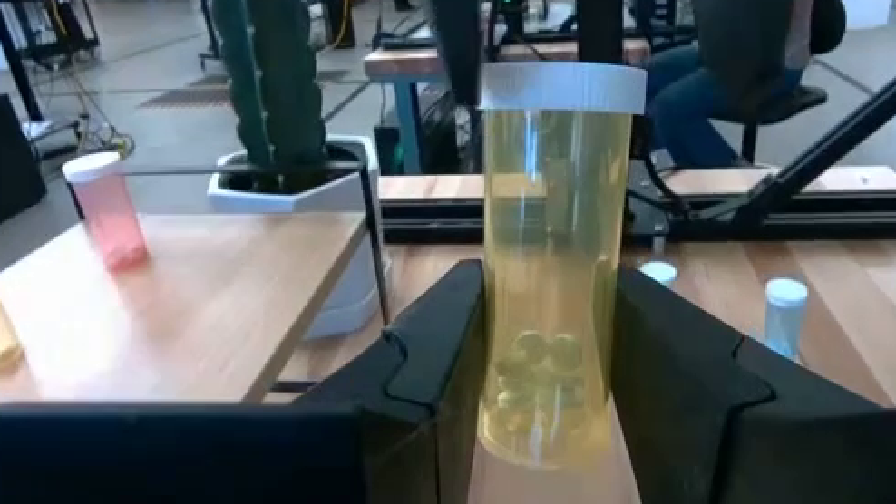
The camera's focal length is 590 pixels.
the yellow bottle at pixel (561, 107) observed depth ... 92 mm
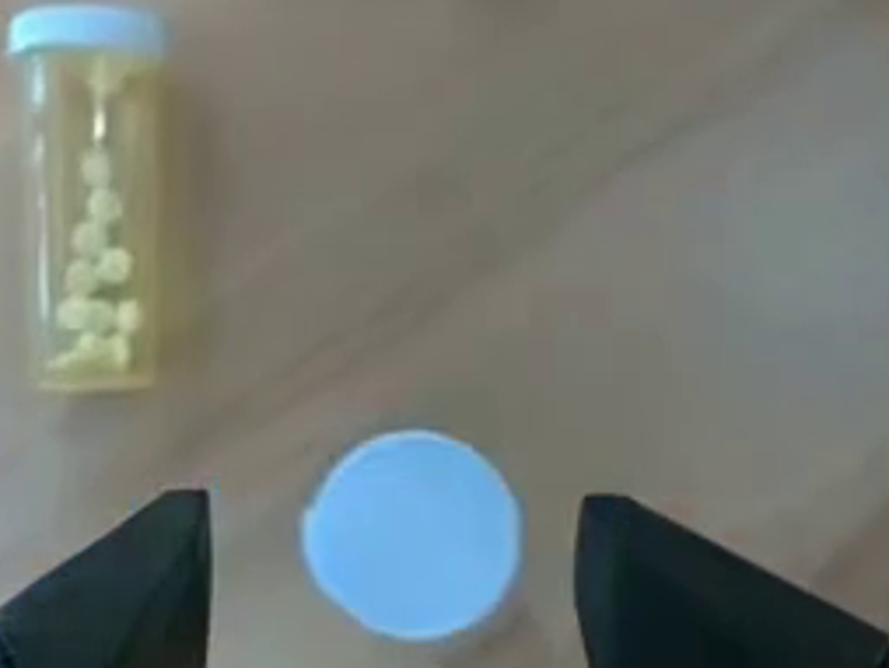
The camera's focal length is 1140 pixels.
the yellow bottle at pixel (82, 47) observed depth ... 197 mm
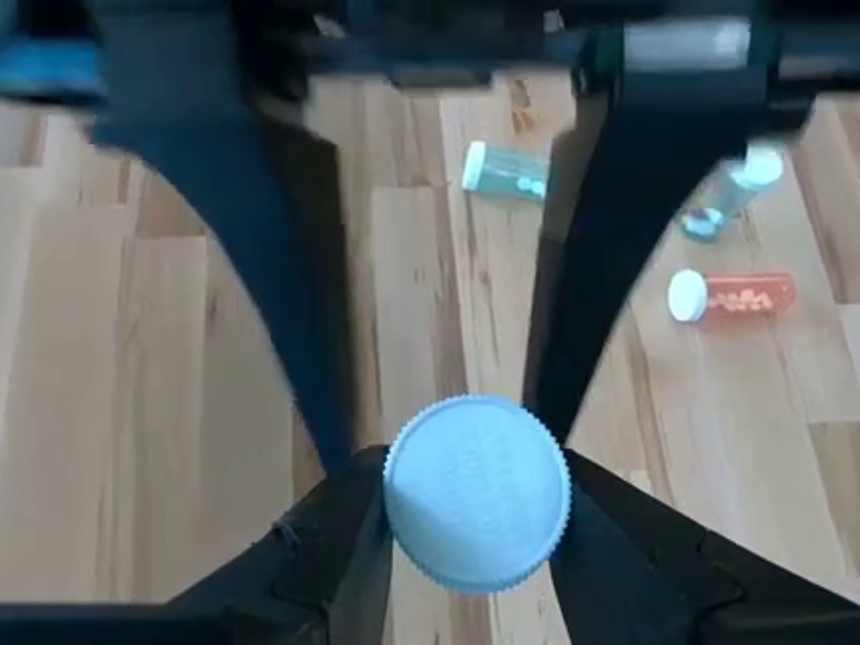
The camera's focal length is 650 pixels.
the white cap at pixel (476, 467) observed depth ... 86 mm
